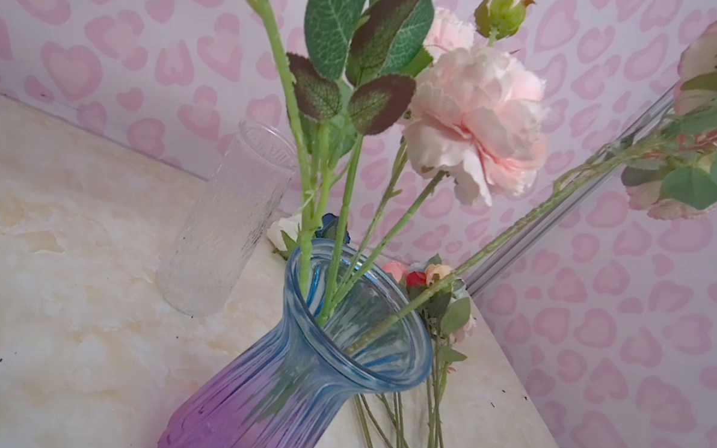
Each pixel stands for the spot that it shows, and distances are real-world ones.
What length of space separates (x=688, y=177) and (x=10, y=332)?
515mm

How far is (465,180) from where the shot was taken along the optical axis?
199 mm

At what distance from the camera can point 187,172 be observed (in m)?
0.610

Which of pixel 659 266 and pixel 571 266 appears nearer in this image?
pixel 659 266

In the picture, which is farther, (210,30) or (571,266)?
(571,266)

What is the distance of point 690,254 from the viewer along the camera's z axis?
77.2 centimetres

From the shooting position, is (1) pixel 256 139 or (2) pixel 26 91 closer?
(1) pixel 256 139

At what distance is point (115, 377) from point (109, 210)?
21.4cm

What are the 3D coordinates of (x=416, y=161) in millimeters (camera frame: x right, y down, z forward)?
(25, -27, 200)

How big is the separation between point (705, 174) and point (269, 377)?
12.32 inches

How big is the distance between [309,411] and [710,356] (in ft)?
2.455

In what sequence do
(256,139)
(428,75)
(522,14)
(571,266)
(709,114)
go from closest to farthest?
1. (428,75)
2. (709,114)
3. (522,14)
4. (256,139)
5. (571,266)

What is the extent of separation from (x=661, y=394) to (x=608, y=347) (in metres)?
0.101

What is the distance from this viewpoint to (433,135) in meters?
0.192

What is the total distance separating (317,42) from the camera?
0.148 m

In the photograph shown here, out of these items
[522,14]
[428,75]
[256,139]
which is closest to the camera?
[428,75]

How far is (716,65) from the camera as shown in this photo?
26.5 centimetres

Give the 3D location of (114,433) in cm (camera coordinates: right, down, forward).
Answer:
(-19.7, 15.8, 28.9)

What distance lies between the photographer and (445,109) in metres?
0.188

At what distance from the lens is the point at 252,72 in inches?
23.53

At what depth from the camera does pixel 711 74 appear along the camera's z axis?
0.869ft

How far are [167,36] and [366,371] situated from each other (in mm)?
523

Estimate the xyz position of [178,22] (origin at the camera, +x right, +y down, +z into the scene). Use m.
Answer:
(-0.240, -0.248, 0.530)
